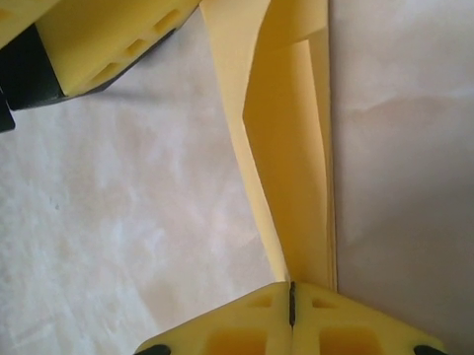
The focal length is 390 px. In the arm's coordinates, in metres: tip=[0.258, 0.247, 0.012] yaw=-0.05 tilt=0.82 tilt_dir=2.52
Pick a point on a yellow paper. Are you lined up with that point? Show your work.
Yellow paper: at (265, 9)
Spot straight below the gripper: (305, 298)
Error right in the picture ≈ -0.006 m
Error up in the picture ≈ 0.071 m
Picture right, in the arm's axes = (cos(yaw), sin(yaw)) = (cos(-0.05), sin(-0.05)) = (0.999, -0.050)
Picture up, in the arm's axes = (-sin(yaw), cos(yaw)) = (0.050, 0.999)
Move = error right × picture right + error up × picture up = -0.006 × (0.999, -0.050) + 0.071 × (0.050, 0.999) = (-0.002, 0.071) m
Goal = tip + move = (0.258, 0.247) + (-0.002, 0.071) = (0.256, 0.318) m
Distance to move = √((-0.002)² + 0.071²) = 0.071 m
Lined up (within 0.02 m)? 0.071 ≥ 0.02, so no
